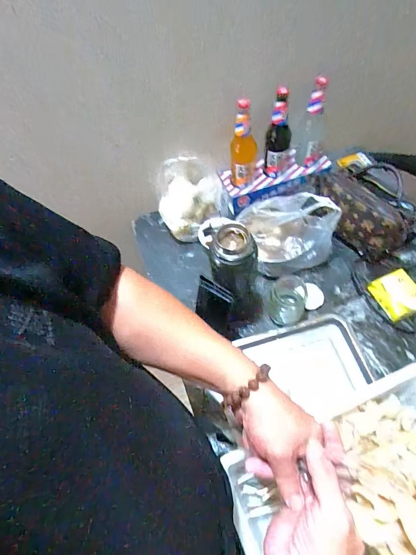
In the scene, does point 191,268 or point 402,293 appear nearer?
point 402,293

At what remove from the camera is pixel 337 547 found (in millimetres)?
271

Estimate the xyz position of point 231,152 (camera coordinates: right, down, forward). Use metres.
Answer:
(0.061, -0.326, 0.859)

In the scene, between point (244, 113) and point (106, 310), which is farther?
point (244, 113)

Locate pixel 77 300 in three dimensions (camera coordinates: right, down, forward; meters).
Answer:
(-0.132, 0.024, 0.330)

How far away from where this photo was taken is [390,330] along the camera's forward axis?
684 mm

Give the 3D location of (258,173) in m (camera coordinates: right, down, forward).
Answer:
(0.137, -0.278, 0.874)

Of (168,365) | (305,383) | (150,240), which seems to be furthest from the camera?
(150,240)

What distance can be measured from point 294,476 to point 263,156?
0.740 meters

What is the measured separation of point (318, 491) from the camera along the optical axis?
0.984ft

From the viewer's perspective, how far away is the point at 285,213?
0.688 meters

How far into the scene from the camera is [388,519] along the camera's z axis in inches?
10.87

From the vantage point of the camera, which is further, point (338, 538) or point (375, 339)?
point (375, 339)

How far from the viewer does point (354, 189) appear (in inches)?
27.97

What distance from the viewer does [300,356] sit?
0.663 metres

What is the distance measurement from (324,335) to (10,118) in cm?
78.0

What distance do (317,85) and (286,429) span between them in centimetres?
68.9

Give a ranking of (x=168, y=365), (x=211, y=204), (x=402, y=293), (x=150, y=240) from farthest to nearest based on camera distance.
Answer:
(x=150, y=240), (x=211, y=204), (x=402, y=293), (x=168, y=365)

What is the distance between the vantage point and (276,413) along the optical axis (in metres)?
0.345

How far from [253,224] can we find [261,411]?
0.488 meters

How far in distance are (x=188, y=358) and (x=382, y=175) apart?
2.265 ft

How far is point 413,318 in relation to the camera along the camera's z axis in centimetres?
68.4

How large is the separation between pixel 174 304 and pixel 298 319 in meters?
0.390
